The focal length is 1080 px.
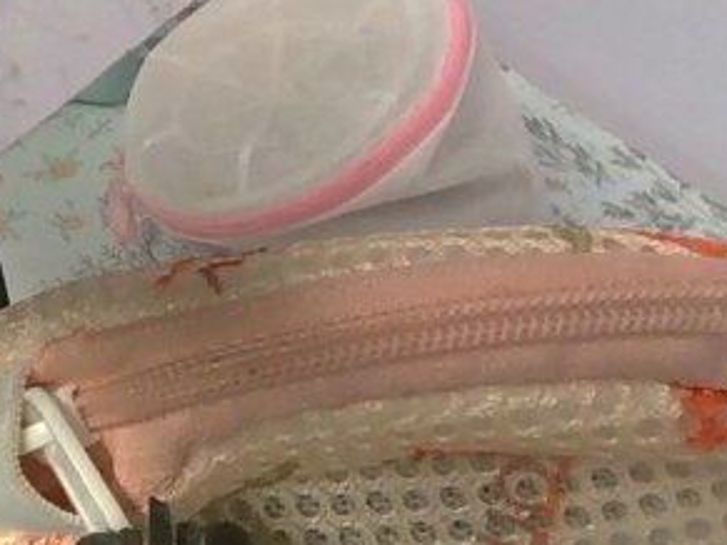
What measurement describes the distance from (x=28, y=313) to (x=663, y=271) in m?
0.06

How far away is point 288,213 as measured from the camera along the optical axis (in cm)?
42.4

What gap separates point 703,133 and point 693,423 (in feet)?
1.90

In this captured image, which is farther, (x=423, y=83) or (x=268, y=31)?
(x=268, y=31)

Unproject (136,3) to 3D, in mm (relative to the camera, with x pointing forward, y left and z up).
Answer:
(68, 15, 18)

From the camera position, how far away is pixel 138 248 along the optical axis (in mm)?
533

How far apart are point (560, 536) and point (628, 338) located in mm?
21

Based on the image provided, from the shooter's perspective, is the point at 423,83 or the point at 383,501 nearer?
the point at 383,501

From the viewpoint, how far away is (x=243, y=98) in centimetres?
47.2

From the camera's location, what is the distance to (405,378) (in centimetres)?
9.4

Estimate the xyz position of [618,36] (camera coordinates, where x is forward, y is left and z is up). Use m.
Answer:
(0.659, -0.144, 0.139)

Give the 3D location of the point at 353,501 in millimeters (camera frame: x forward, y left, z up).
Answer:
(101, 1, -21)

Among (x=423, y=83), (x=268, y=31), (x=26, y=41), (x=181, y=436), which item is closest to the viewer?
(x=26, y=41)

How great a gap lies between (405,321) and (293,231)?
0.34 meters

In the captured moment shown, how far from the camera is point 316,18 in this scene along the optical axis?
486 mm

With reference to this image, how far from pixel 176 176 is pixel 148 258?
0.282 ft

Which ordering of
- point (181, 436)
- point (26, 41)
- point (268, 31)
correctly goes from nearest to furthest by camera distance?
point (26, 41) → point (181, 436) → point (268, 31)

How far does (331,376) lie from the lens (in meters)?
0.09

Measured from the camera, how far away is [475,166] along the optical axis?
0.44 meters

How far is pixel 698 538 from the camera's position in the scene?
108mm

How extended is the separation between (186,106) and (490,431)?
401mm

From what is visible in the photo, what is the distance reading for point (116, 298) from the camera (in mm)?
96
